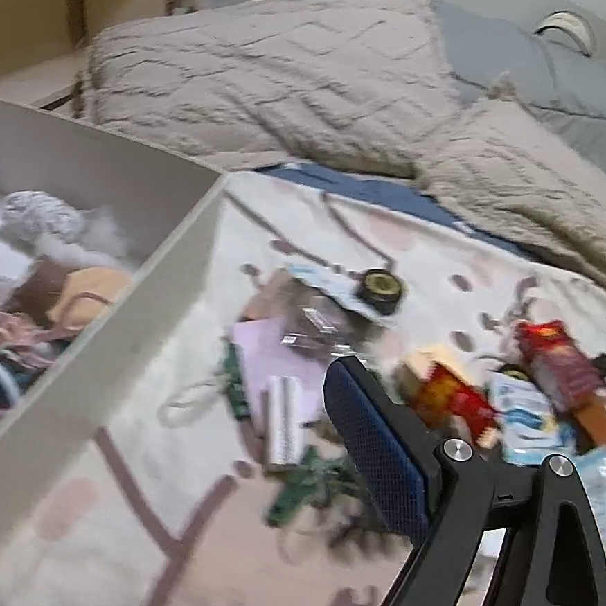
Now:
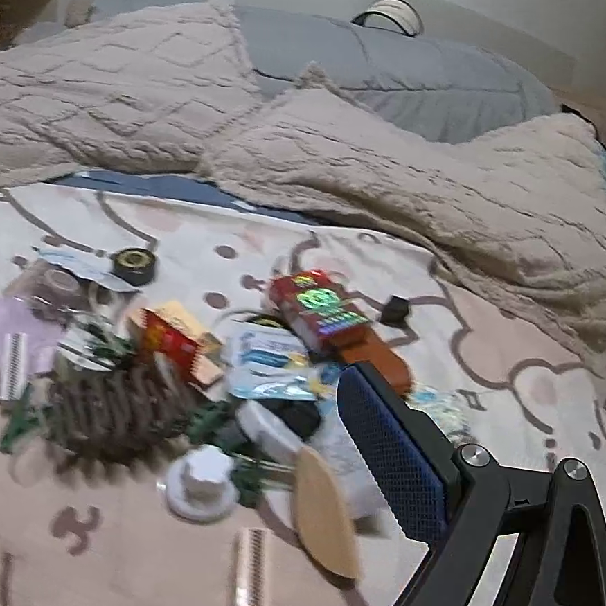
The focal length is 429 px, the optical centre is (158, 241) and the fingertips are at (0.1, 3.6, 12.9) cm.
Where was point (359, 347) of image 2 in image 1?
[588, 409]
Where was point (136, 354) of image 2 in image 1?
[412, 406]
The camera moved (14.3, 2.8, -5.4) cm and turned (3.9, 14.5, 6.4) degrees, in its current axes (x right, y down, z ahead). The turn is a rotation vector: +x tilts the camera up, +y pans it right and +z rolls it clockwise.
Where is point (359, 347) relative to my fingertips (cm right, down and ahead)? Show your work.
In image 1: (588, 409)
Lens distortion: too large to triangulate
Depth ≈ 32.1 cm
Right of the camera ≈ 16.7 cm
Down from the camera ≈ 8.8 cm
Offset = (right, down, depth) - fingertips = (16.7, 8.8, 32.1) - (0.1, 3.6, 12.9) = (16.6, 5.2, 19.2) cm
Is that point where the fingertips would close? no
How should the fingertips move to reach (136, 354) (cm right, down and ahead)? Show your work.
In image 1: (412, 406)
Lens distortion: too large to triangulate
Depth ≈ 33.1 cm
Right of the camera ≈ -1.8 cm
Down from the camera ≈ 8.9 cm
Offset = (right, down, depth) - fingertips = (-1.8, 8.9, 33.1) - (0.1, 3.6, 12.9) = (-1.9, 5.3, 20.2) cm
Is that point where the fingertips would close? no
